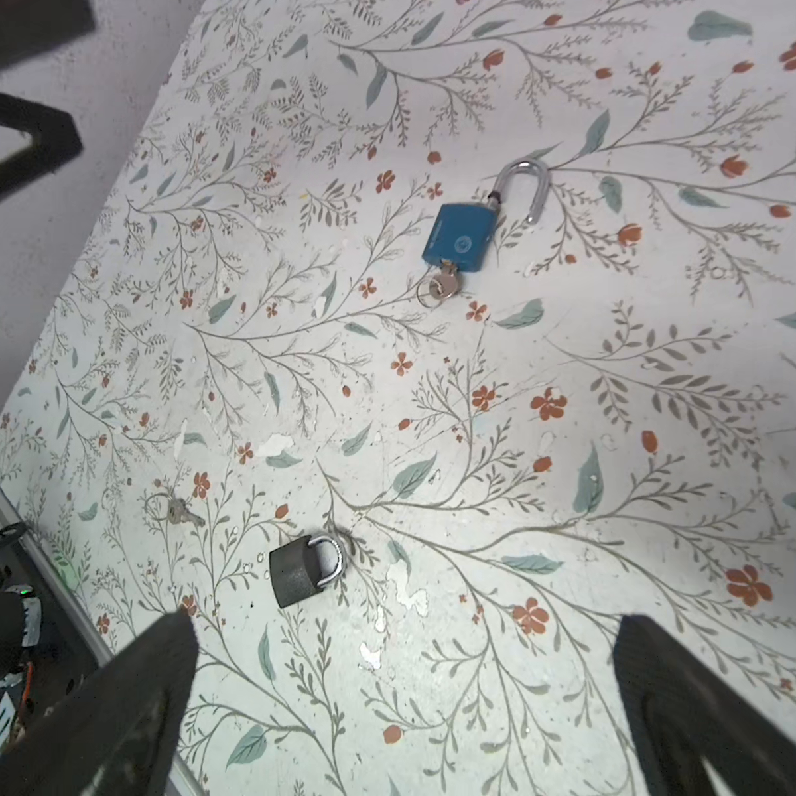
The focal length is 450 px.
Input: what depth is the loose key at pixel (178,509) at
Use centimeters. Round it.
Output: Its depth is about 33 cm.
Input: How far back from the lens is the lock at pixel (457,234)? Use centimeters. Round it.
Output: Roughly 27 cm.
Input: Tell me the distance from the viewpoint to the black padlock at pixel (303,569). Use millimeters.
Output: The black padlock at pixel (303,569) sits about 258 mm away.
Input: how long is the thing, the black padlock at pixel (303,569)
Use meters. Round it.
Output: Roughly 0.05 m.
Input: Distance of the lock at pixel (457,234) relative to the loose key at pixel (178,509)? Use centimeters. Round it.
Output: About 27 cm.
